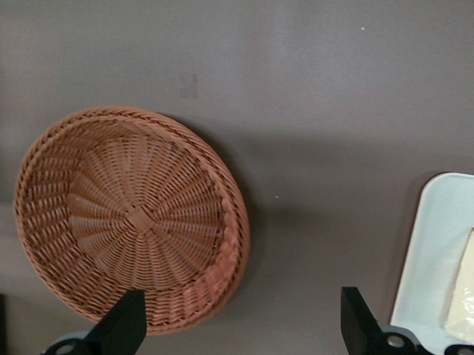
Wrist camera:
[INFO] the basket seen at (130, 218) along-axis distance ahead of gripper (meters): 0.273
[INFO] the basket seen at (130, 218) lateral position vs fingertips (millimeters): left 166
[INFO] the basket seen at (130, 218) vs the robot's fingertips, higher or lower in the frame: higher
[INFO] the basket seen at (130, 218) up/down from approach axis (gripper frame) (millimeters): down 56
